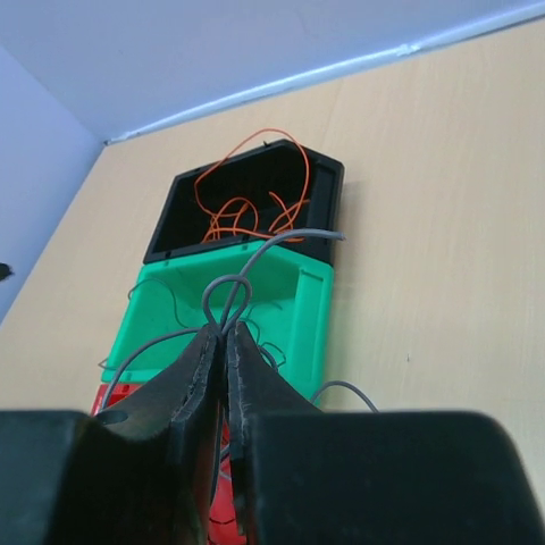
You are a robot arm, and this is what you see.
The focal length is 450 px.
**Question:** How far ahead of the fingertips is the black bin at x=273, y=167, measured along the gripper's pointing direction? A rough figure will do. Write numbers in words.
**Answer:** Twenty-nine centimetres

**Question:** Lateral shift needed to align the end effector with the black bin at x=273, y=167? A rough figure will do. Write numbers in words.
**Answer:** Right four centimetres

